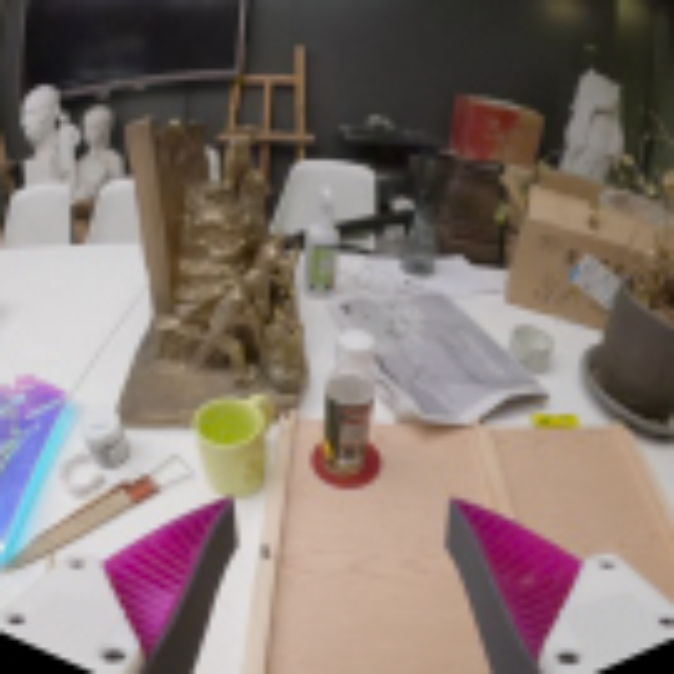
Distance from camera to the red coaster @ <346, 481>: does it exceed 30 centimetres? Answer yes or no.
Yes
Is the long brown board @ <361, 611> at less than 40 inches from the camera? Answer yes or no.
Yes
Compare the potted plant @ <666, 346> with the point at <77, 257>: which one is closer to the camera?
potted plant @ <666, 346>
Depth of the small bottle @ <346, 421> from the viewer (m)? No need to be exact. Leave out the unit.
0.47
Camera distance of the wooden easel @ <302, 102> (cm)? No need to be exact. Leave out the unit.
207
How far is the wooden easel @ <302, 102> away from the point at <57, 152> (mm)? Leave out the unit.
1371
